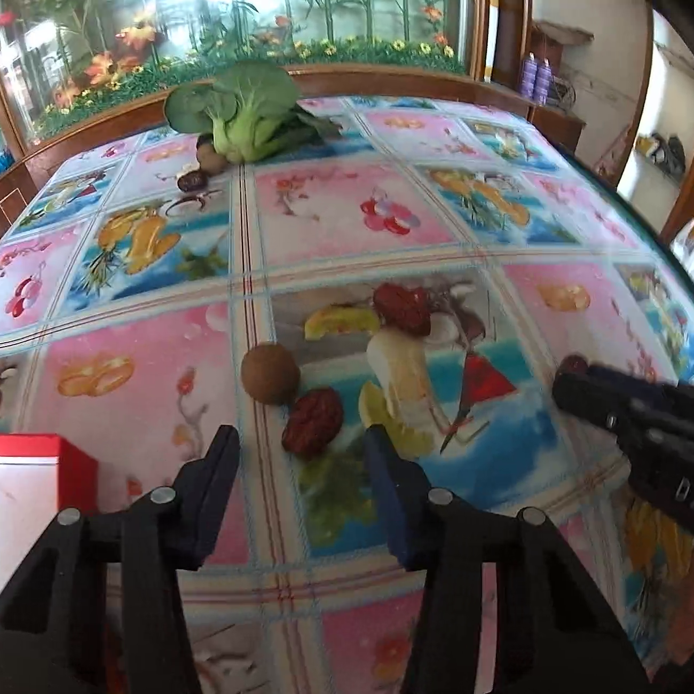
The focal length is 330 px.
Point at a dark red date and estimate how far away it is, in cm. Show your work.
Location: (313, 422)
Endpoints: (290, 454), (335, 390)
Size in the image = √((335 − 290)² + (454 − 390)²) = 78 px
Physical size ≈ 2.8 cm
Distance = focal length × physical size ÷ size in the image = 330 × 2.8 ÷ 78 = 11.8 cm
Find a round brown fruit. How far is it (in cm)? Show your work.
Location: (270, 372)
Endpoints: (267, 405), (273, 342)
Size in the image = √((273 − 267)² + (405 − 342)²) = 63 px
Physical size ≈ 2.4 cm
Distance = focal length × physical size ÷ size in the image = 330 × 2.4 ÷ 63 = 12.6 cm
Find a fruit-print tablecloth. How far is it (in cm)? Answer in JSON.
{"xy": [133, 374], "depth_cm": 14.4}
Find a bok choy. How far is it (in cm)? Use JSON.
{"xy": [245, 118], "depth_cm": 22.4}
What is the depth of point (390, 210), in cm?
20.3
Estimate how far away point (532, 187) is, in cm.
23.7
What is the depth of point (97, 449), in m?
0.123
